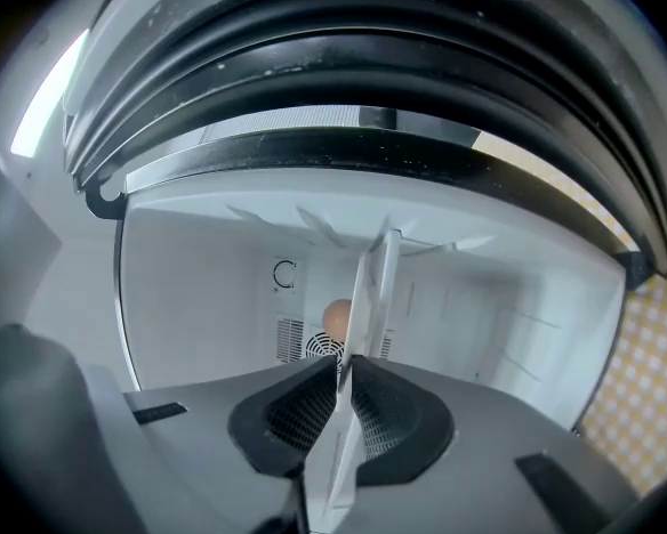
Q1. depth from camera for the spot at pixel 299,375
Give it in inches.
A1. 3.0

Q2. Estimate how far from the lens the spot at pixel 268,217 is. Give it in inches.
A2. 3.8

Q3. Estimate the depth separation of the spot at pixel 330,429 relative to the spot at pixel 193,195. Give it in inches.
A3. 7.4

Q4. Tell me how far into the scene the spot at pixel 279,278 sits, measured from the camera. Give it in inches.
A4. 11.2

Q5. Find the depth of the spot at pixel 287,200. Give it in inches.
A5. 2.9

